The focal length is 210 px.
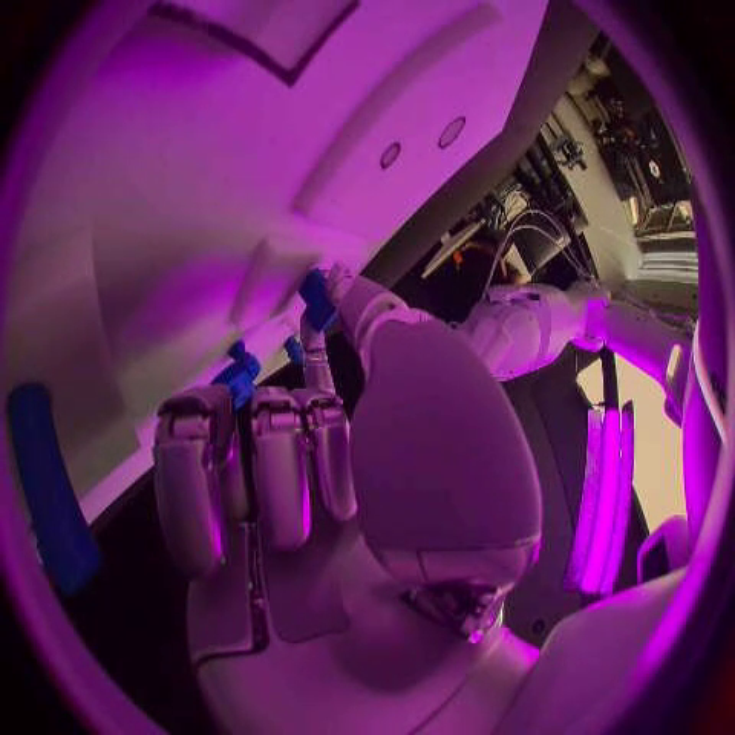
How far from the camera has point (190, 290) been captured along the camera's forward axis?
0.211 feet

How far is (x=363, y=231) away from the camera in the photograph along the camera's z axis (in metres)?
0.140

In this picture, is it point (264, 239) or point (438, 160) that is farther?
point (438, 160)

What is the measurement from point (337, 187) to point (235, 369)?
0.138m

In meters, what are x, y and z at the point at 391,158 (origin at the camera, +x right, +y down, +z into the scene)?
(0.015, -0.084, 0.083)

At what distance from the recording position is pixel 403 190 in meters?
0.123

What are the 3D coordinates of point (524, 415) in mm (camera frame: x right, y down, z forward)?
(1733, 420, 1773)

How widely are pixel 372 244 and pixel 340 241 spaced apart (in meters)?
0.057

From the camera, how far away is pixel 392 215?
150mm

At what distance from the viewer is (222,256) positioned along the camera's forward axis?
67 millimetres

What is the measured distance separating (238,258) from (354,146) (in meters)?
0.061

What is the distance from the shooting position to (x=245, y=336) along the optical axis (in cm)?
14.1

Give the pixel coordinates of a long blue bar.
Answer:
[49, 490]

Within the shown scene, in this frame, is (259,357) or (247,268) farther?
(259,357)

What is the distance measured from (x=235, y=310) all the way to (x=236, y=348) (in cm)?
4.3

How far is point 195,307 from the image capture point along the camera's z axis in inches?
2.88

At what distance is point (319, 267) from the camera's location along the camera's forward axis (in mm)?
133

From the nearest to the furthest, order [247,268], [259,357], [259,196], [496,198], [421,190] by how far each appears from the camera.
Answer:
[259,196] < [247,268] < [421,190] < [259,357] < [496,198]
